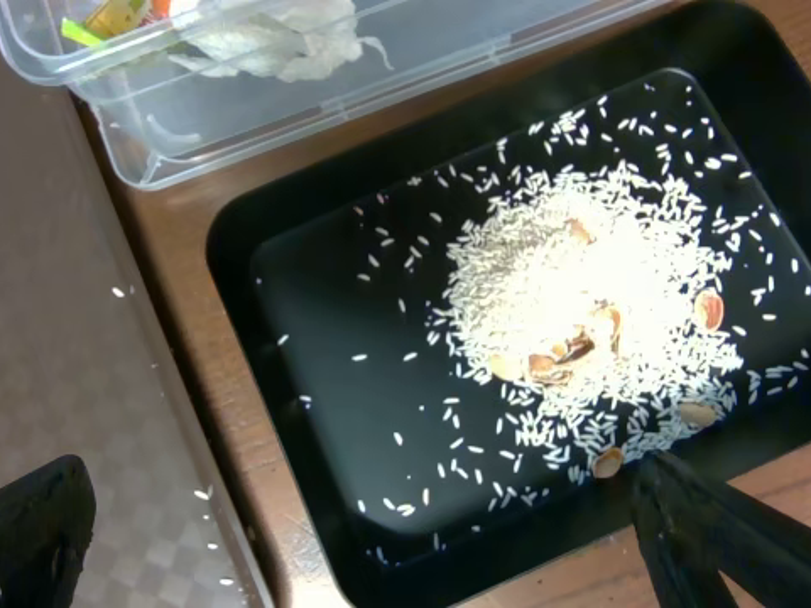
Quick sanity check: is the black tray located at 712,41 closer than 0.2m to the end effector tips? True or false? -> false
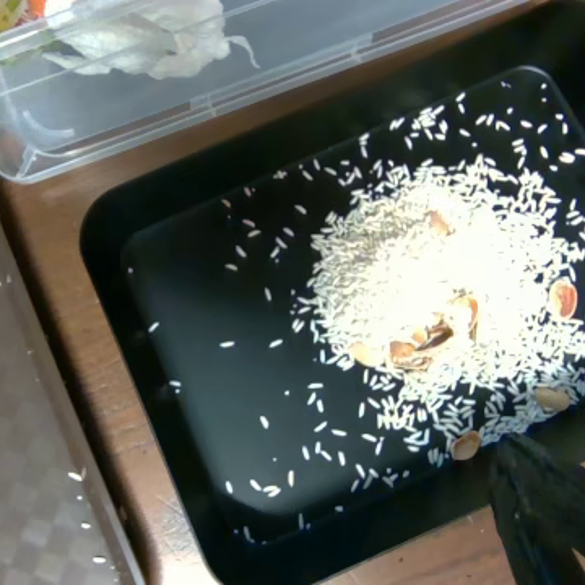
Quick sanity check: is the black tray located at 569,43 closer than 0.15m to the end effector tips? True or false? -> false
